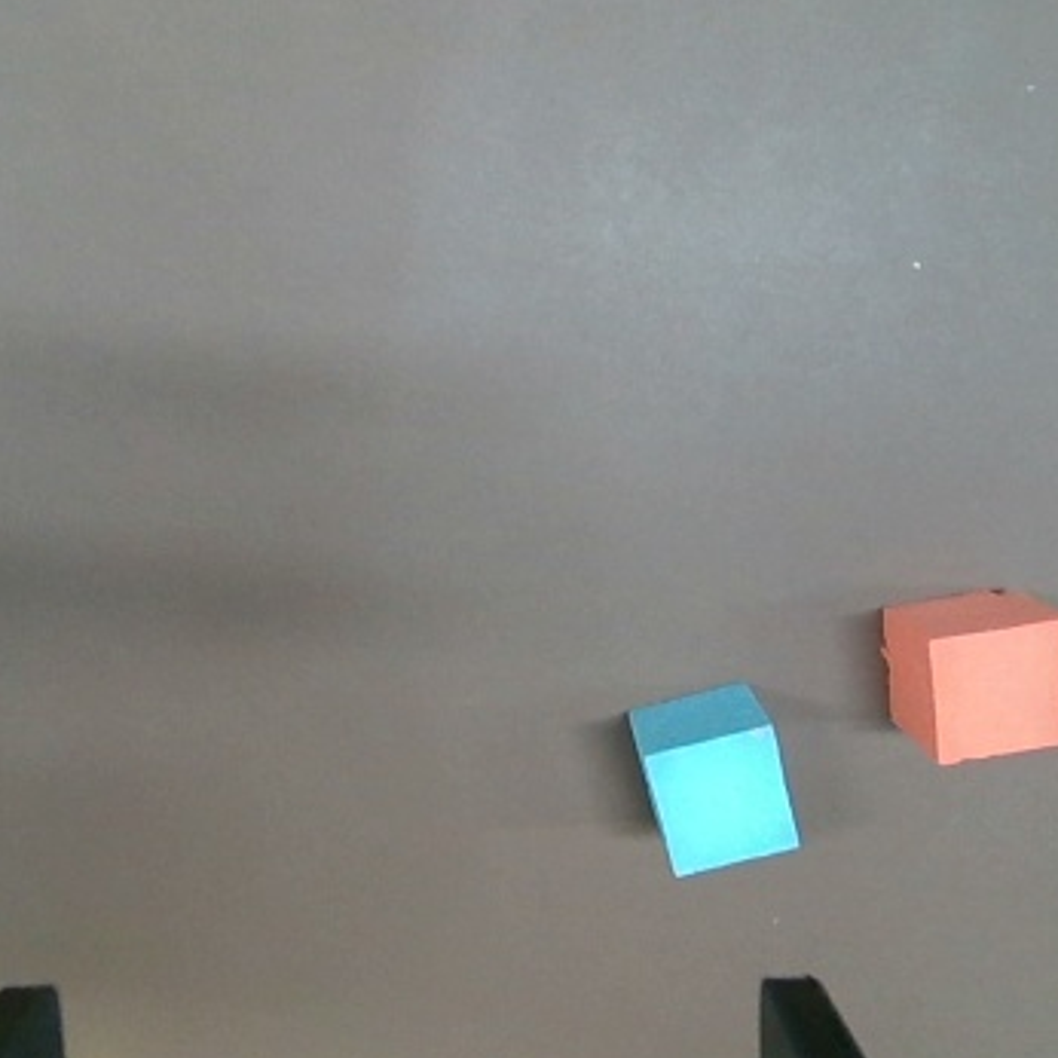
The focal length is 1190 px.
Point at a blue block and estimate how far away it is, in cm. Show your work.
Pixel: (713, 769)
Edges: (693, 694), (736, 859)
Apparent size = sqrt((736 - 693)**2 + (859 - 694)**2) = 171 px
Actual size ~ 7.9 cm
Depth = focal length * actual size / apparent size = 1190 * 7.9 / 171 = 55.0 cm
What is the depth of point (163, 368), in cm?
53.5
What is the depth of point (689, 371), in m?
0.540
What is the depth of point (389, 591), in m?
0.561
